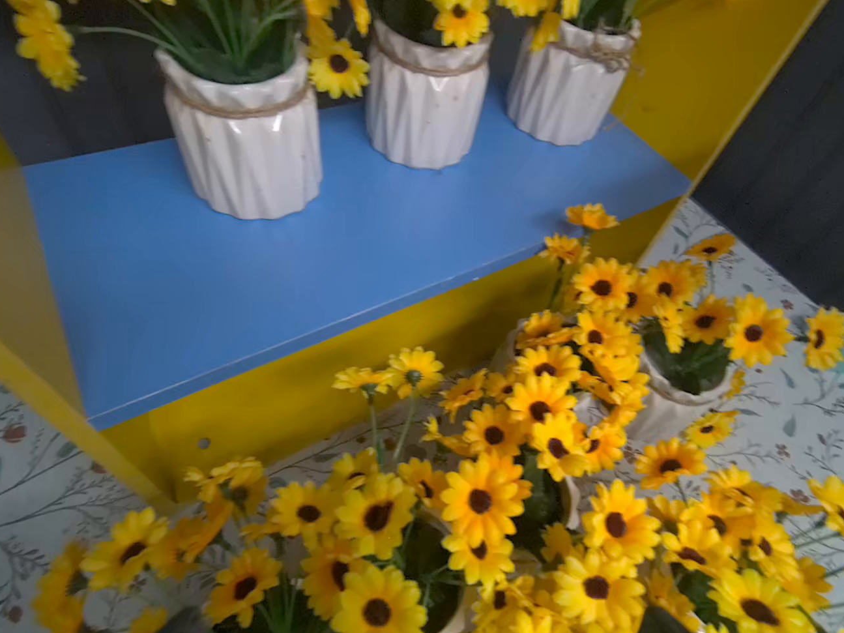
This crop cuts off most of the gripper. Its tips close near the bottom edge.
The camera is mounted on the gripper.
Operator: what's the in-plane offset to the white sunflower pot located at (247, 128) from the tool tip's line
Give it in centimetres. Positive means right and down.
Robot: (-9.9, -9.5)
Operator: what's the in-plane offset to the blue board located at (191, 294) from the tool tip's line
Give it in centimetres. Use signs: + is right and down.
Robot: (-13.6, -1.2)
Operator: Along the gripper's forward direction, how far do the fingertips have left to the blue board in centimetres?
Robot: 19.4
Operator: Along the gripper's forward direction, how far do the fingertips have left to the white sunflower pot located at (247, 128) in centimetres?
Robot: 22.5
